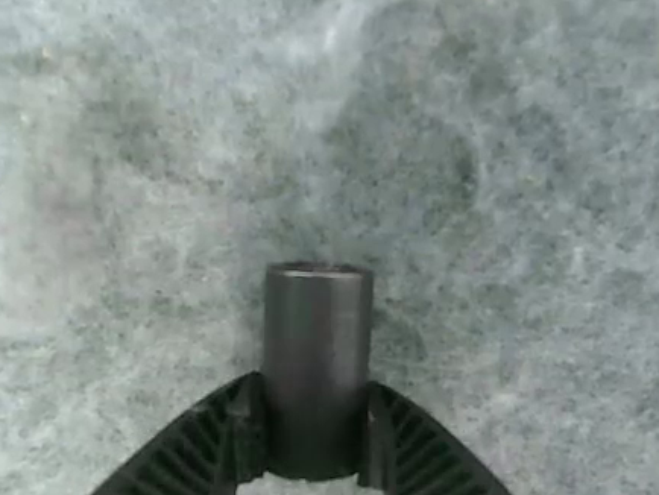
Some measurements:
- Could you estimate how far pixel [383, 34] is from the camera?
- 4.7 in
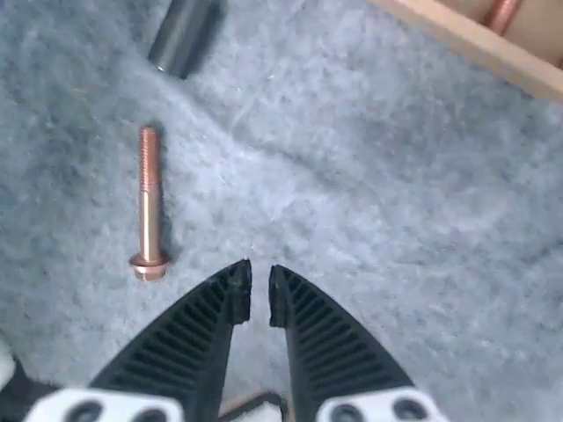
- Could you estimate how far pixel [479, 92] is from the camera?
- 7.1 in
